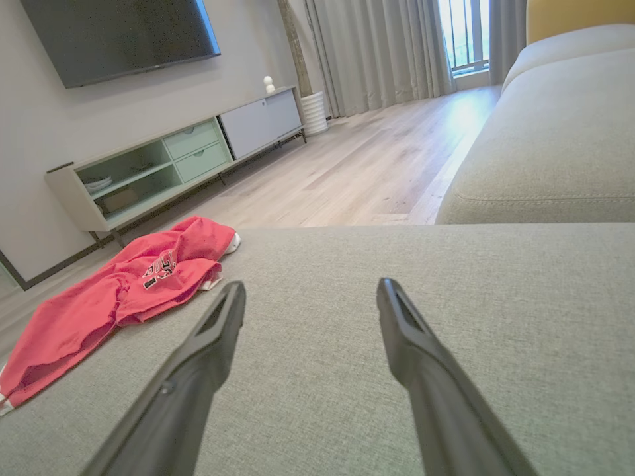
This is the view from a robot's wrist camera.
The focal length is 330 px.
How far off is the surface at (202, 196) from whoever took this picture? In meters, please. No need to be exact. ~2.42 meters
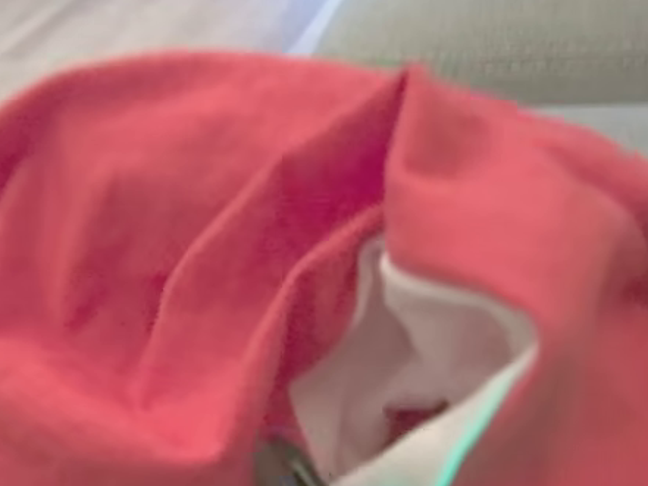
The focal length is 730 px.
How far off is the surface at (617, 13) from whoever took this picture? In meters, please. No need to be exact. ~0.47 meters
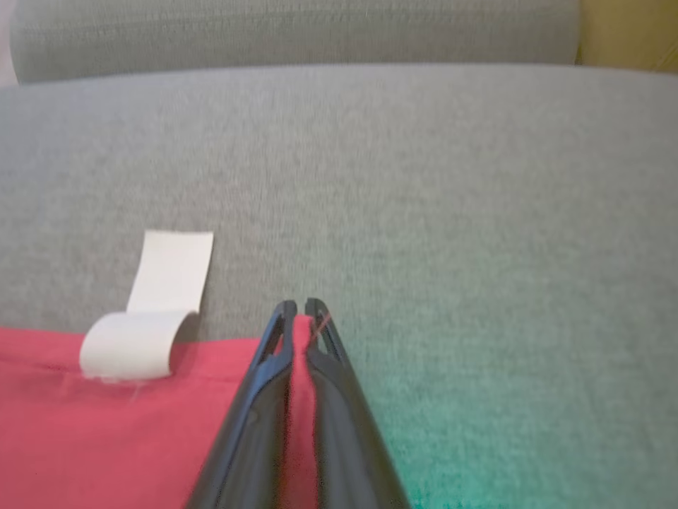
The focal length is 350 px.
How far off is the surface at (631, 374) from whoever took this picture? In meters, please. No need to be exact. ~0.11 meters
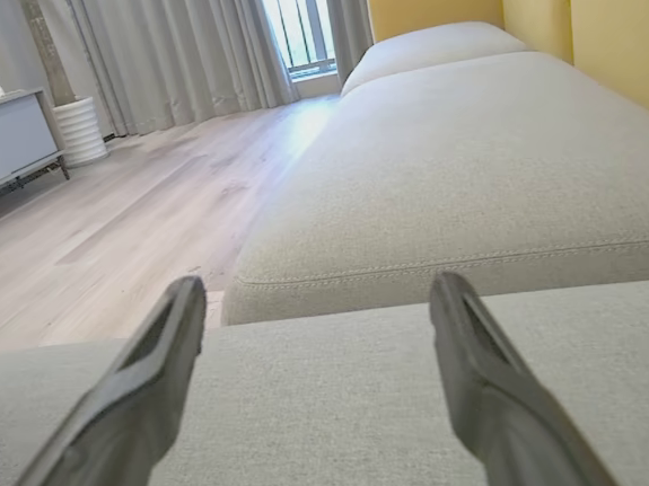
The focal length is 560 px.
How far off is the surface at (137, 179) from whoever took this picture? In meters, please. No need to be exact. ~2.59 meters
